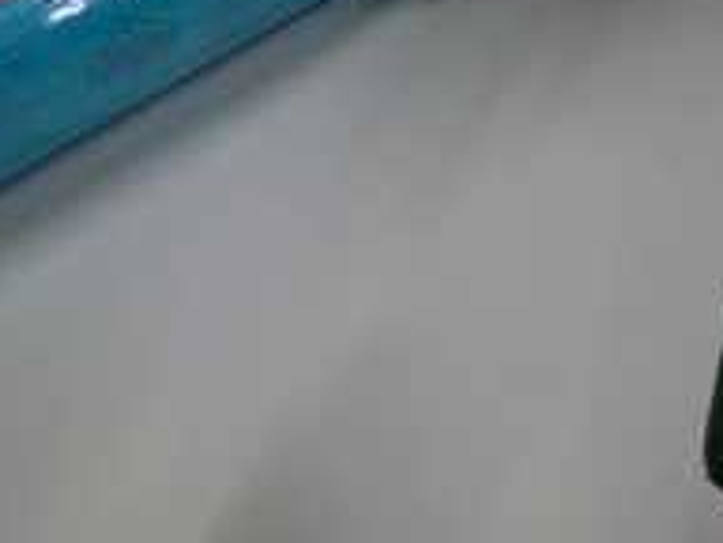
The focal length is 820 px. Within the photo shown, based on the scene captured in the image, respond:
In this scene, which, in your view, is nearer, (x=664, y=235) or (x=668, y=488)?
(x=668, y=488)

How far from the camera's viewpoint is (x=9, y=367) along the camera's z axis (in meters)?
0.18

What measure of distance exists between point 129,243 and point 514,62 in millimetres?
124

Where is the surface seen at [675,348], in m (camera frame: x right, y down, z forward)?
(0.068, 0.017, 0.192)

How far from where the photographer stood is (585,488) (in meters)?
0.17

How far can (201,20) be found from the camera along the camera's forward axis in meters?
0.21

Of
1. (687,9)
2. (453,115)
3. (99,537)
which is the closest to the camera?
(99,537)

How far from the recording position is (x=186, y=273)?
195 mm

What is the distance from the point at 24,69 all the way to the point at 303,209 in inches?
2.98

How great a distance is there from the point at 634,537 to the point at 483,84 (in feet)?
0.42

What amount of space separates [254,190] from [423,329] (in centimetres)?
5.8

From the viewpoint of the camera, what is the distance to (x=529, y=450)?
175 millimetres

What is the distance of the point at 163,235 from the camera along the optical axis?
0.658 feet

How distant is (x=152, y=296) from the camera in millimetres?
190

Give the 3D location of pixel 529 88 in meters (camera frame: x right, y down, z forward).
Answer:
(0.046, -0.052, 0.239)

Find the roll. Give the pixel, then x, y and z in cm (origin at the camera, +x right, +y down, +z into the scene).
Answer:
(54, 32), at (-7.2, -5.6, 18.4)

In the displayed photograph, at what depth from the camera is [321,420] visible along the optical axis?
17.5 cm

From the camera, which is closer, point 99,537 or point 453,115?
point 99,537
